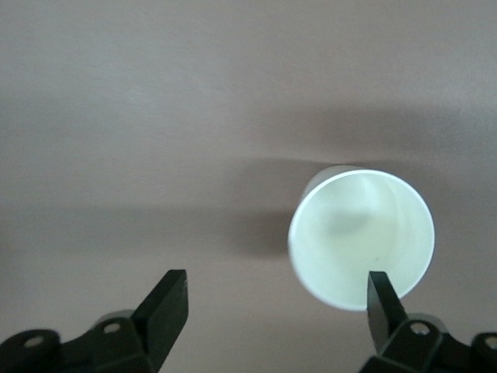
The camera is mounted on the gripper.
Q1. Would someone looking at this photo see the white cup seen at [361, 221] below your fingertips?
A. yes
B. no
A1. B

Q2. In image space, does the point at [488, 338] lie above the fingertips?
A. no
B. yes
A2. A

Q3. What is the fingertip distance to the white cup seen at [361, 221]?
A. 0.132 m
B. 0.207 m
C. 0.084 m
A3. A

